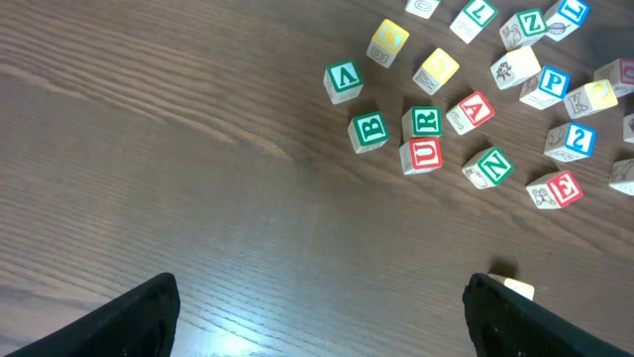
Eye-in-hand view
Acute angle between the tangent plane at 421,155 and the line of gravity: 87 degrees
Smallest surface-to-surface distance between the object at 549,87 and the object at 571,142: 24 mm
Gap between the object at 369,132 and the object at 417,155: 18 mm
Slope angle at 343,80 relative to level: 2 degrees
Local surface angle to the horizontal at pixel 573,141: 3 degrees
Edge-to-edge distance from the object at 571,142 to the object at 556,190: 19 mm
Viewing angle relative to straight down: 10 degrees
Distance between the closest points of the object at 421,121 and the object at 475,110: 19 mm
